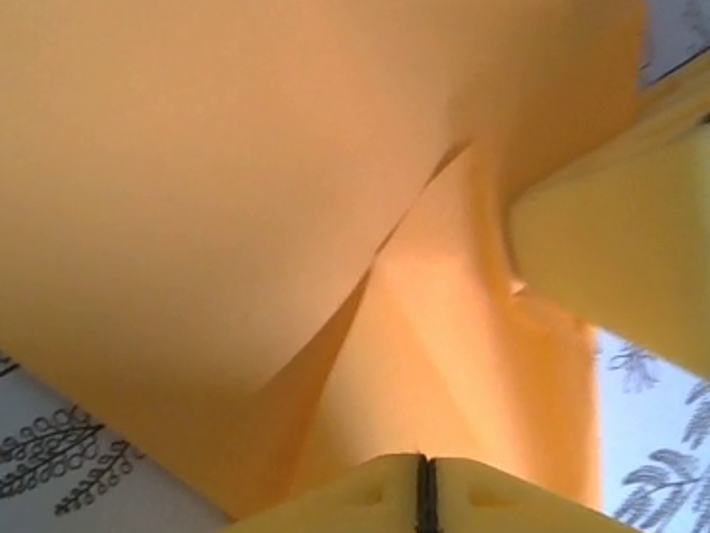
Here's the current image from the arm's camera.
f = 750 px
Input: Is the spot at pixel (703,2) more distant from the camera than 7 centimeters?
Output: Yes
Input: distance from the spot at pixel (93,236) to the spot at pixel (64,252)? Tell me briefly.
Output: approx 0.4 centimeters
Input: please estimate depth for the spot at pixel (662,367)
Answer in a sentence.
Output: Its depth is about 15.3 centimeters.
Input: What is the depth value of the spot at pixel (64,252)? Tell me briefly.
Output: Roughly 8.9 centimeters from the viewpoint.
